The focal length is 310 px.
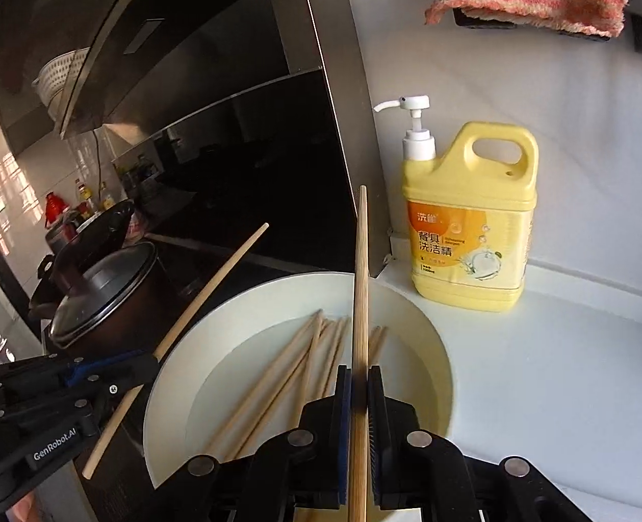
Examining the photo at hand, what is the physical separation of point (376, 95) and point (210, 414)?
41.5cm

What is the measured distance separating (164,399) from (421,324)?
26.7cm

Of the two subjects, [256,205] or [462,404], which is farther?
[256,205]

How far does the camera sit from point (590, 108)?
201mm

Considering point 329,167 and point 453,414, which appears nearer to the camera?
point 453,414

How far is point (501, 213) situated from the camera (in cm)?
25.6

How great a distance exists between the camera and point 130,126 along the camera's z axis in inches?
24.36

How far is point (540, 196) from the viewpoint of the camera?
0.291 meters

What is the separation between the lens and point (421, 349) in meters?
0.277

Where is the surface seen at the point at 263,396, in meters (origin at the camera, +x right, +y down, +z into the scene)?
(-0.061, 0.135, 0.295)

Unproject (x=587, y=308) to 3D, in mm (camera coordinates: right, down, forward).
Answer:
(335, 48, 290)

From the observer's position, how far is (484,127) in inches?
9.40

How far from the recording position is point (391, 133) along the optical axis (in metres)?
0.372

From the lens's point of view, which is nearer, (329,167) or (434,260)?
(434,260)

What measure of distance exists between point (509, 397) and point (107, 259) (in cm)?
52.1

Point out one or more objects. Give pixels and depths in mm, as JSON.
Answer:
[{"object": "bowl", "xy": [436, 344], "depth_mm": 244}]

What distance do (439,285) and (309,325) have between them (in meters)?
0.159

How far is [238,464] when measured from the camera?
0.067 m
